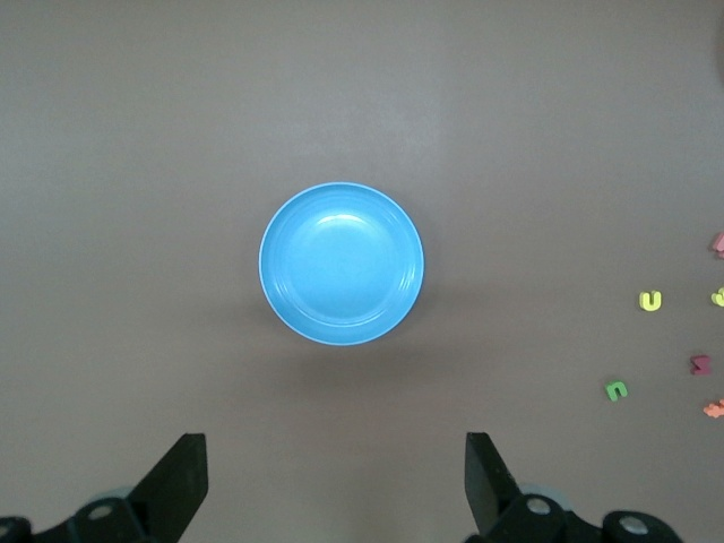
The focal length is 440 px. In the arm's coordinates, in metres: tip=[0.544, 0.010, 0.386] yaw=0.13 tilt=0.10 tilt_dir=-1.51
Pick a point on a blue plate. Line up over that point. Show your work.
Blue plate: at (342, 264)
Spot straight below the gripper: (359, 269)
Offset right in the picture ~ -0.020 m
Offset up in the picture ~ 0.007 m
Picture right, in the arm's axes = (cos(yaw), sin(yaw)) = (cos(0.13), sin(0.13)) = (0.992, 0.130)
Picture up, in the arm's axes = (-sin(yaw), cos(yaw)) = (-0.130, 0.992)
Move = offset right * picture right + offset up * picture up = -0.020 * (0.992, 0.130) + 0.007 * (-0.130, 0.992) = (-0.021, 0.004) m
New position = tip + move = (0.544, 0.010) + (-0.021, 0.004) = (0.523, 0.014) m
Length of the move = sqrt((-0.021)**2 + 0.004**2) = 0.021 m
Lined up already (within 0.02 m)? 0.021 >= 0.02, so no
